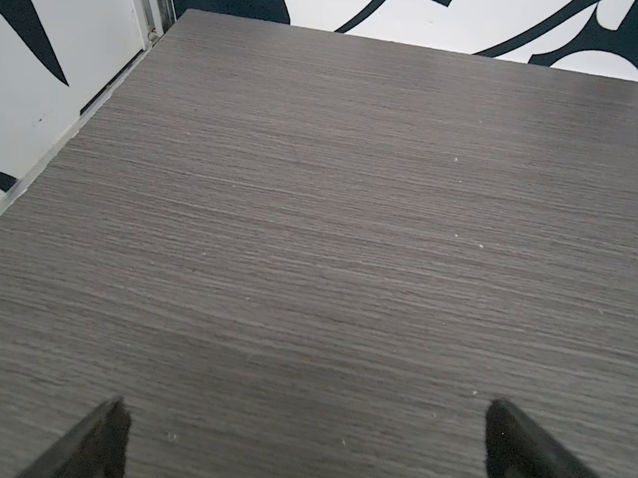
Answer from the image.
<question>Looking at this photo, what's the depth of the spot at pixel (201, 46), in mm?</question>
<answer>345</answer>
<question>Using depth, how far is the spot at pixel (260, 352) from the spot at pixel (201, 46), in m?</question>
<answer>0.29</answer>
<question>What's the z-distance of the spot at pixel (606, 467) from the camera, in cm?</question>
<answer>17</answer>
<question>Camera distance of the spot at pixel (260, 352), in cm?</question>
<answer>18</answer>
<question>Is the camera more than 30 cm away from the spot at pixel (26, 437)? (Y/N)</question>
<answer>N</answer>
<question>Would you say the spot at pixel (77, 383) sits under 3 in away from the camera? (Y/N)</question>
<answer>N</answer>
